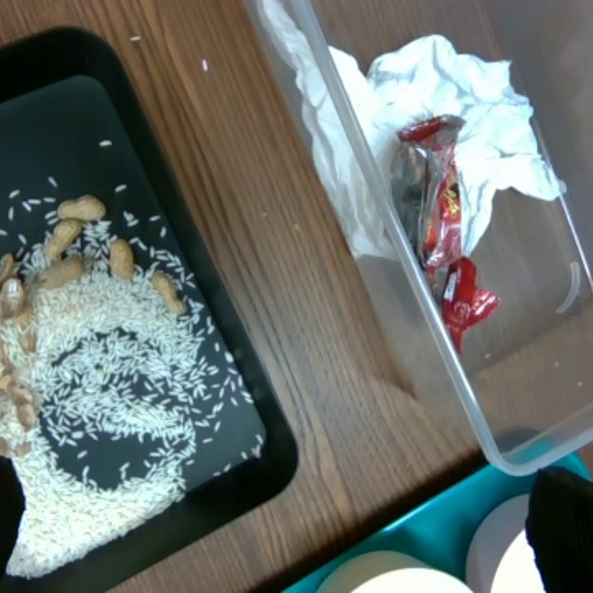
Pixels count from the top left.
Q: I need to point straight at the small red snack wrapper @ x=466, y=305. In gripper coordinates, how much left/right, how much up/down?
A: right by 0.112 metres, down by 0.071 metres
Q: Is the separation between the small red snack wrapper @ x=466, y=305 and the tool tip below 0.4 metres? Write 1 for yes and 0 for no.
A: 1
